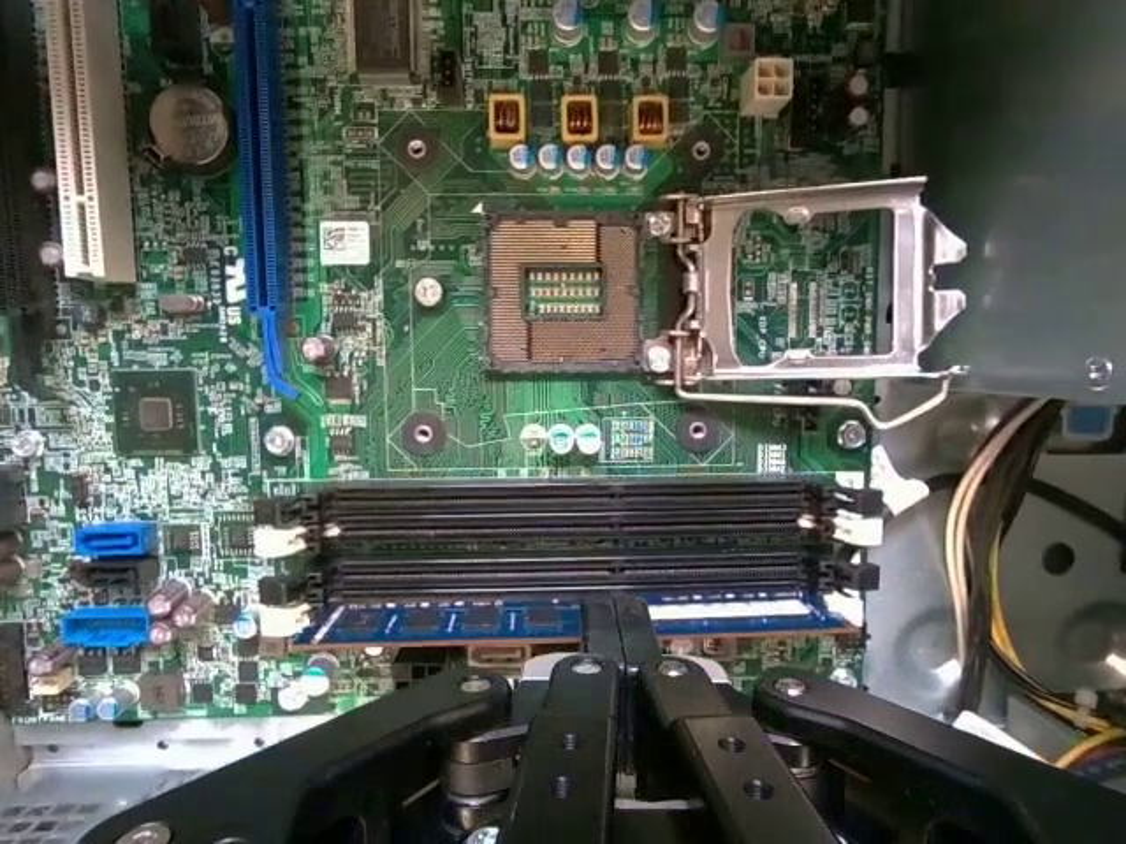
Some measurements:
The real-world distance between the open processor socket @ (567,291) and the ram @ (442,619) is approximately 3.6 in.
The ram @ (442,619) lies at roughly 7.0 in from the camera.
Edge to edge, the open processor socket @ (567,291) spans 1.5 in.
